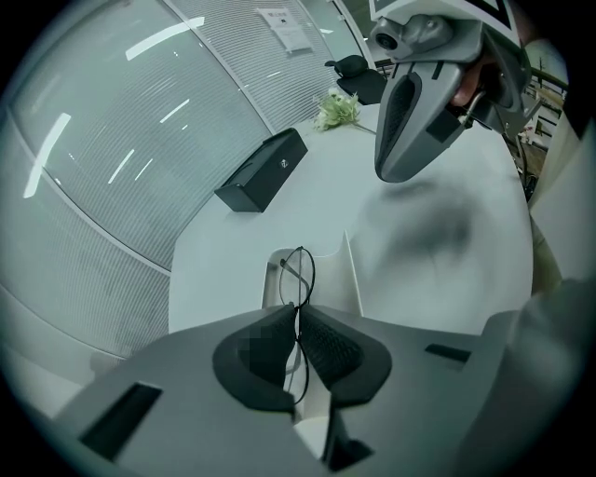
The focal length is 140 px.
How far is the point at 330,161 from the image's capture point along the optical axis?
0.29 metres

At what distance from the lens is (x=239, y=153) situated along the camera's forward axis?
2.499 feet

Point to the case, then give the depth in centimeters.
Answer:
[350, 269], 14.7 centimeters

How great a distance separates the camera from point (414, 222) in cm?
13.4

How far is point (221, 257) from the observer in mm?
296

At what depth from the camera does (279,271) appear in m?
0.18

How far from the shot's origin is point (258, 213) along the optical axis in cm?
31.4

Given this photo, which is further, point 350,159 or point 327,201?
point 350,159

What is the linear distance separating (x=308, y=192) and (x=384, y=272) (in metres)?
0.20

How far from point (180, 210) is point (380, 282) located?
3.056ft

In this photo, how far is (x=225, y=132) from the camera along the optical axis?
0.66 meters

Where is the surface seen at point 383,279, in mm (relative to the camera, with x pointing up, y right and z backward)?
(-41, 85, -124)

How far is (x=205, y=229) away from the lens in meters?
0.46

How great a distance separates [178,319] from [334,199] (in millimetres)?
442

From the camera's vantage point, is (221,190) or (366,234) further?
(221,190)

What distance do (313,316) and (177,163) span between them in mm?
921

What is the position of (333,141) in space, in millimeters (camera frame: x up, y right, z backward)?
(274, 103, -350)

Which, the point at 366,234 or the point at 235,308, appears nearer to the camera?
the point at 366,234

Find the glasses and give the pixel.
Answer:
(300, 269)
